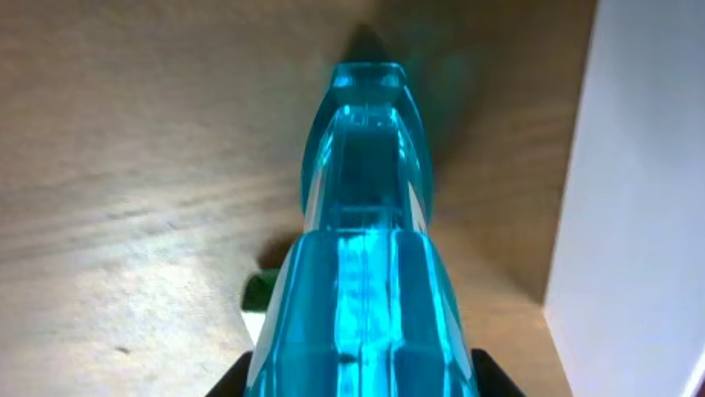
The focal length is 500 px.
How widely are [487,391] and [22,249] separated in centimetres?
23.2

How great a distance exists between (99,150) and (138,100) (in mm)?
30

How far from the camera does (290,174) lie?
0.654 feet

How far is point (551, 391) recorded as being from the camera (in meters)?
0.263

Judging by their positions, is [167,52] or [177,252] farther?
[177,252]

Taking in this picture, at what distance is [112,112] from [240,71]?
0.054m

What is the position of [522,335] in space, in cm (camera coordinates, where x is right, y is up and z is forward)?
(8.4, -6.7, 24.0)

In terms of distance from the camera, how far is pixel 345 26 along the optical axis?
0.545 feet

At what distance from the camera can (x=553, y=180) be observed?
192 millimetres

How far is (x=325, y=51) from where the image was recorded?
17.1cm

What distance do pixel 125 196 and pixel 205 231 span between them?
0.115 ft

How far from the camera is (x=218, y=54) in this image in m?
0.174

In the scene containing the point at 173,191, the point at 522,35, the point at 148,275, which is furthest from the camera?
the point at 148,275

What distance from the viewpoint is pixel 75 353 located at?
26.9 centimetres

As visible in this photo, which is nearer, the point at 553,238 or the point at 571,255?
the point at 571,255

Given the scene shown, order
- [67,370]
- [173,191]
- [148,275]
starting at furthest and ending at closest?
[67,370] → [148,275] → [173,191]

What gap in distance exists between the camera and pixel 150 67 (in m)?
0.179

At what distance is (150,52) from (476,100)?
0.116 m

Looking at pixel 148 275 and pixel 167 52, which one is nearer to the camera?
pixel 167 52

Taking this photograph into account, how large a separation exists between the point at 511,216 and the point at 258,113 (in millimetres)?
109

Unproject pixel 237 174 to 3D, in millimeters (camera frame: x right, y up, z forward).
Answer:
(-46, 9, 201)

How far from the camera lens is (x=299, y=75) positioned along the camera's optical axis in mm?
176

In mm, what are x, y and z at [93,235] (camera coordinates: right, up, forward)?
(-114, -17, 223)
